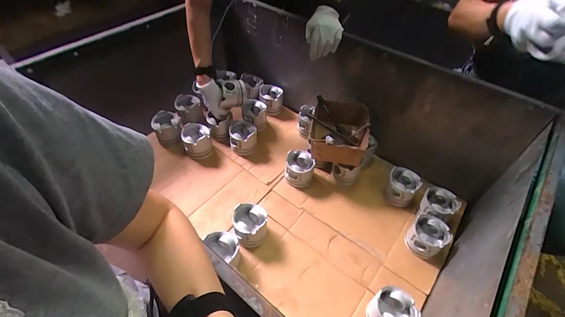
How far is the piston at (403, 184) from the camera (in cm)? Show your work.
Edge pixels: (411, 170), (389, 203)
Physical size: about 12.1 cm
Size in the image = sqrt((411 - 389)^2 + (203 - 170)^2) = 40 px
Focal length: about 290 px
Distance = focal length * physical size / size in the image = 290 * 12.1 / 40 = 87.7 cm
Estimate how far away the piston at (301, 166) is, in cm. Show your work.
Edge pixels: (300, 149), (300, 188)
Physical size: about 12.6 cm
Size in the image = 188 - 149 = 39 px
Distance = focal length * physical size / size in the image = 290 * 12.6 / 39 = 93.7 cm
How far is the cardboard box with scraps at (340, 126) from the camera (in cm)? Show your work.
Edge pixels: (340, 101), (340, 165)
Physical size: about 20.6 cm
Size in the image = 165 - 101 = 64 px
Distance = focal length * physical size / size in the image = 290 * 20.6 / 64 = 93.3 cm
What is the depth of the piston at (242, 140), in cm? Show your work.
Edge pixels: (242, 120), (242, 156)
Physical size: about 12.8 cm
Size in the image = 156 - 120 = 36 px
Distance = focal length * physical size / size in the image = 290 * 12.8 / 36 = 103.1 cm
